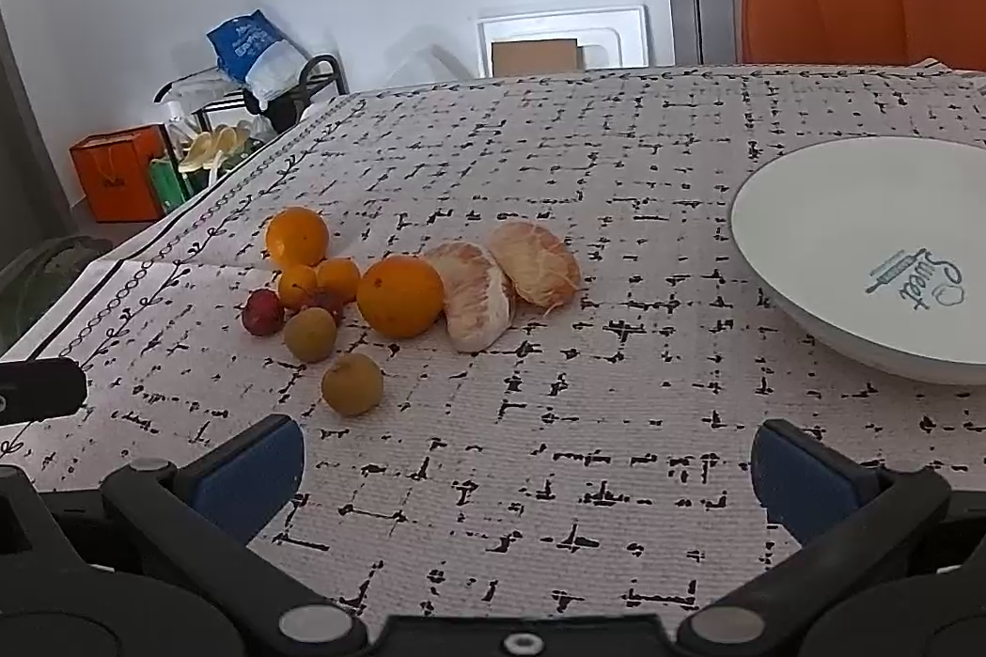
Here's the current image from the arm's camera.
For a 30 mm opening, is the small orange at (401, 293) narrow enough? No.
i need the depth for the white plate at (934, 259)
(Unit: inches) 12.7
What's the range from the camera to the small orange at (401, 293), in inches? 13.1
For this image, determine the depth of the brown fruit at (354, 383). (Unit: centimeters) 29.7
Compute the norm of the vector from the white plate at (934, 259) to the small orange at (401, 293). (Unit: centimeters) 27.3
